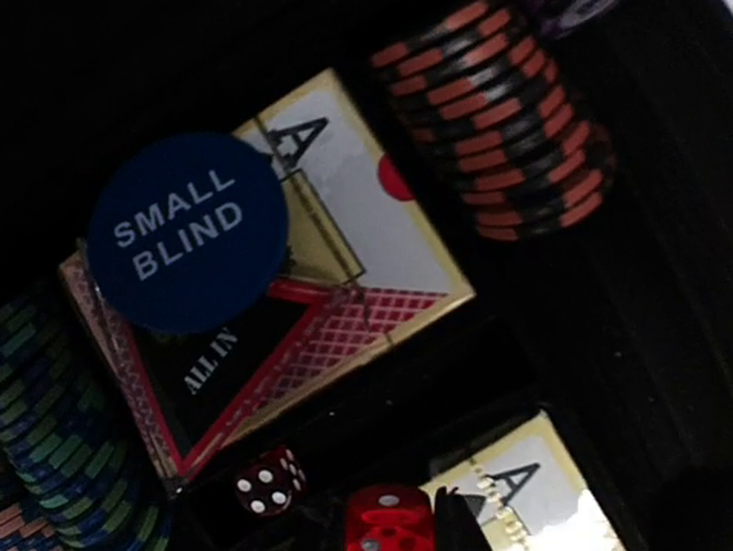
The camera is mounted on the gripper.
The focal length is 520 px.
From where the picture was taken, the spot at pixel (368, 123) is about 0.120 m away.
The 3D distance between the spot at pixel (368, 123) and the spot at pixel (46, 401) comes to 0.108 m.
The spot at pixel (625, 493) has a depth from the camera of 0.132 m.
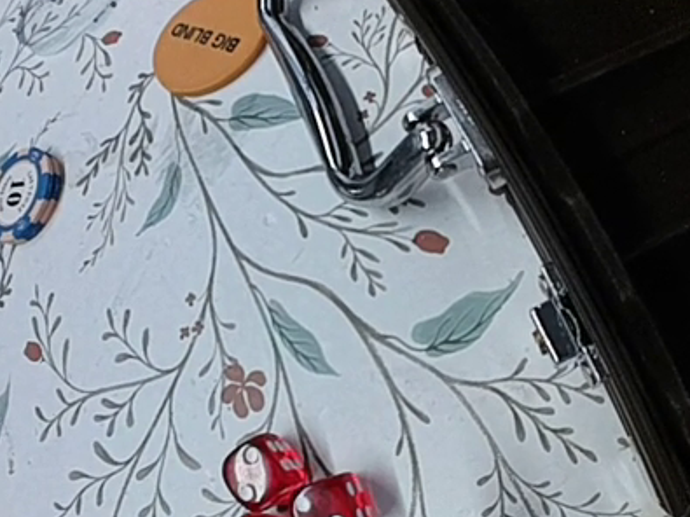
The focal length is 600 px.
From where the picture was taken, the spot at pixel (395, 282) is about 0.159 m away.
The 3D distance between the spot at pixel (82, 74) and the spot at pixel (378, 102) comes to 0.137 m.
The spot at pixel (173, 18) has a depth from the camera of 0.218 m.
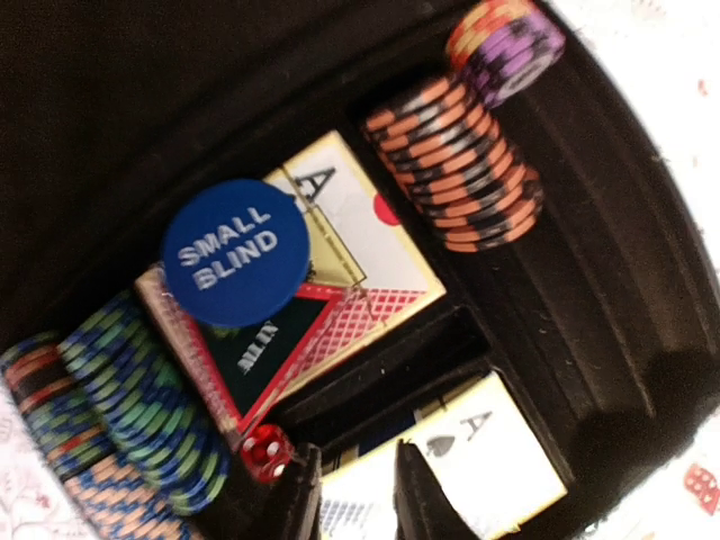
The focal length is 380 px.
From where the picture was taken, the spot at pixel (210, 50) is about 0.101 m away.
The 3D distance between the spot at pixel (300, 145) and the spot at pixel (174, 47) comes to 0.053 m.
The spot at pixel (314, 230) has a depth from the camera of 0.123 m.
